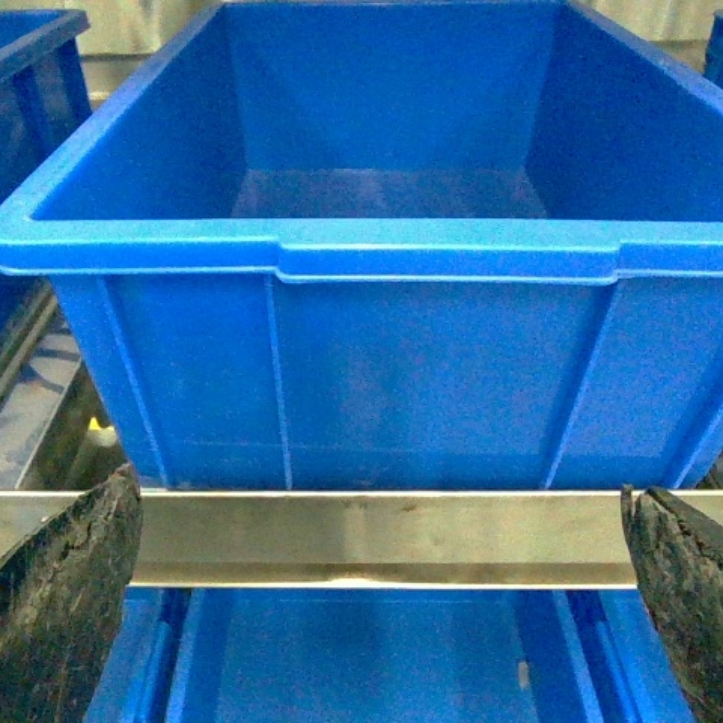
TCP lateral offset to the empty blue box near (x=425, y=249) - right by 2.4 centimetres
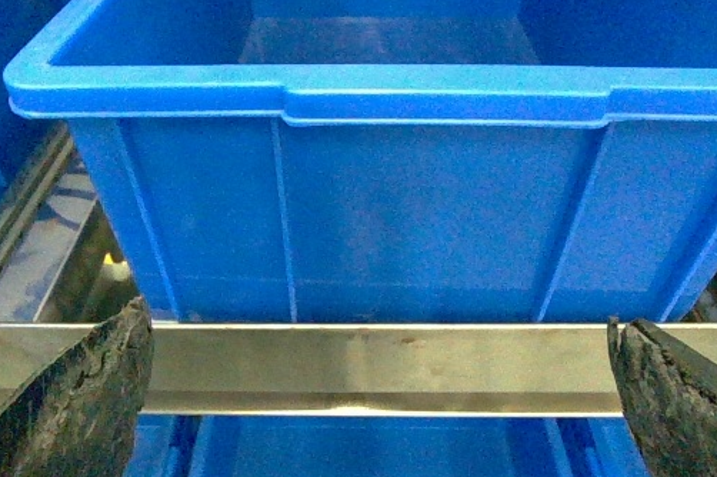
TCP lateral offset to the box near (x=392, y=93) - right by 1.2 centimetres
